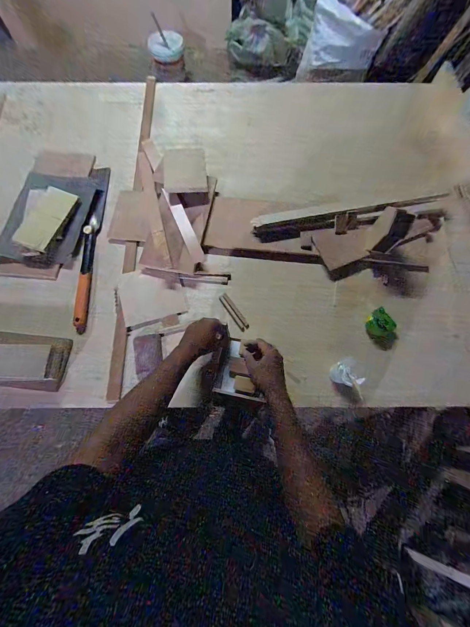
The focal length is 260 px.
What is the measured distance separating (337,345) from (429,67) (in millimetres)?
1790

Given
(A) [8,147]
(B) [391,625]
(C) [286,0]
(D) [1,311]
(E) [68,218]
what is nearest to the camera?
(B) [391,625]

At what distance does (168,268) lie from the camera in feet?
2.427

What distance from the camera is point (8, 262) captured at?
728 millimetres

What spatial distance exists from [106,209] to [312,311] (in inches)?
28.05

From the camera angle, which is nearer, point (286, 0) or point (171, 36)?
point (286, 0)

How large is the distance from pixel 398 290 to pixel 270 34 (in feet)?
5.701

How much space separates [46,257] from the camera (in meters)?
0.756

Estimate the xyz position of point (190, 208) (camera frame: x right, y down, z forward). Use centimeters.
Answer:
(-13.5, -31.8, 77.7)

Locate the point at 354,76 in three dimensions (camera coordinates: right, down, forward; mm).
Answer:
(669, -1321, 1437)

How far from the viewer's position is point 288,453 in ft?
1.473

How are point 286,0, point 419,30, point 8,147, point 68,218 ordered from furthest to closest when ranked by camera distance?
1. point 286,0
2. point 419,30
3. point 8,147
4. point 68,218

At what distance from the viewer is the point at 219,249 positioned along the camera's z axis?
0.766 metres

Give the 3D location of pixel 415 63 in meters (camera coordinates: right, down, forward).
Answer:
(1.025, -1.416, 1.459)

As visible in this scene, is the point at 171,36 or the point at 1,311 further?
the point at 171,36

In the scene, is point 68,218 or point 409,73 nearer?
point 68,218

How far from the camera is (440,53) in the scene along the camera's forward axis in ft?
4.473

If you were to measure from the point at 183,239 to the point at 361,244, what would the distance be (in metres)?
0.512

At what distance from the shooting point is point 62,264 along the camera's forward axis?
0.766 meters

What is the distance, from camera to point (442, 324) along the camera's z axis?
30.07 inches

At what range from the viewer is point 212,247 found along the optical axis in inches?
29.97

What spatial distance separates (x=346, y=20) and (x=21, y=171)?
1690mm

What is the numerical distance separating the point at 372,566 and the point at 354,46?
6.691ft
